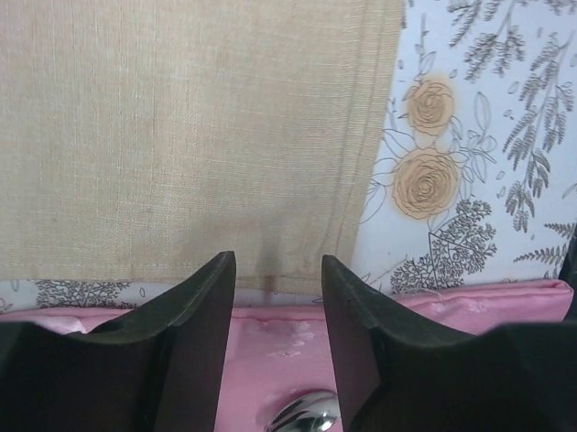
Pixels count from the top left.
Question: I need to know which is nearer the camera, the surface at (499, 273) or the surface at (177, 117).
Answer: the surface at (177, 117)

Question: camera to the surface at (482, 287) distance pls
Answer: approx. 0.219 metres

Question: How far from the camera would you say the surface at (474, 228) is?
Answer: approx. 0.215 metres

